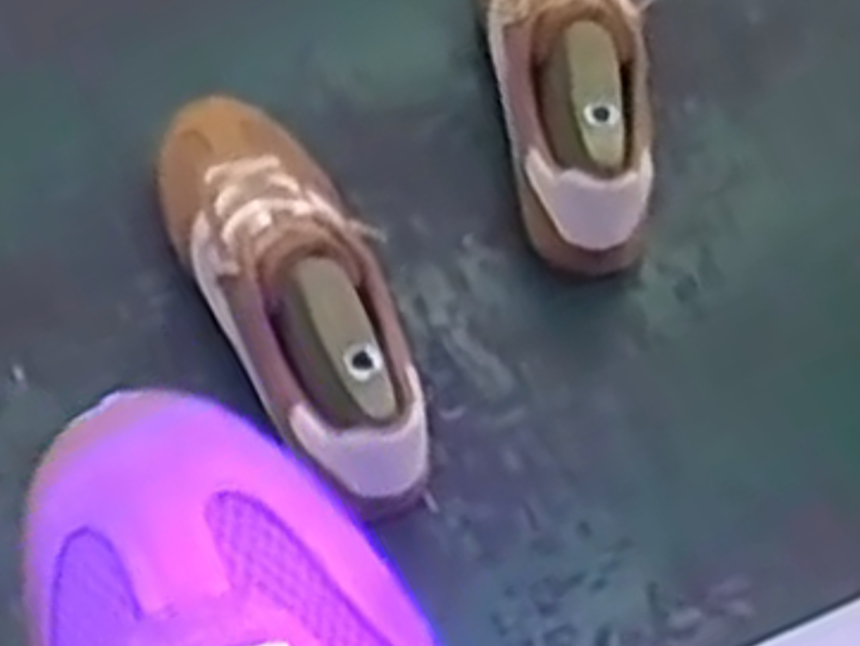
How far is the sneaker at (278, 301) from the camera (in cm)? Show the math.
Edge pixels: (195, 100), (419, 497)
Actual size across the view ~ 22.0 cm
Size in pixels = sqrt((419 - 195)**2 + (497 - 100)**2) = 456 px
Focal length ~ 1650 px
Distance from the camera = focal length * actual size / size in pixels = 1650 * 22.0 / 456 = 79.6 cm
